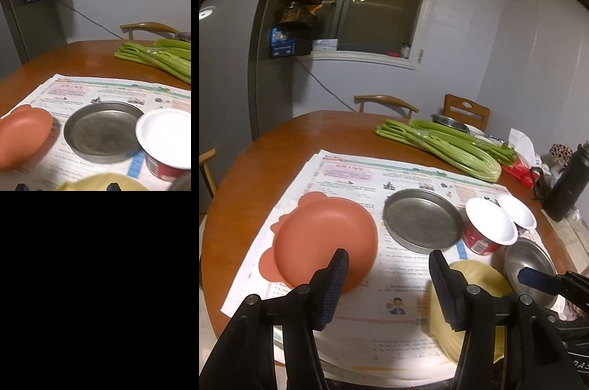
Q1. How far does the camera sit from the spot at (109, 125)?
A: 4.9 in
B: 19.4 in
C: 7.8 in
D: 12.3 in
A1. D

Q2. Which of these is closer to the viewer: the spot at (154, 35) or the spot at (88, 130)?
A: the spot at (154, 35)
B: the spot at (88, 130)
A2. B

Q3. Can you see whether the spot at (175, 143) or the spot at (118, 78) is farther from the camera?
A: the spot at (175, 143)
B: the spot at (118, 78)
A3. B

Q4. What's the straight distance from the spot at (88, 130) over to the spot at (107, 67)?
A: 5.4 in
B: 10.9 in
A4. B

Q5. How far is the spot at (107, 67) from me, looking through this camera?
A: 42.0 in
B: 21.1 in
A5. B

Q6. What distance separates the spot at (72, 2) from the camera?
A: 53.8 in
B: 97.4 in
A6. A

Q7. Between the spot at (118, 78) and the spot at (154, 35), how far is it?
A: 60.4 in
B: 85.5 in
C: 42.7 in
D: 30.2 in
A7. C

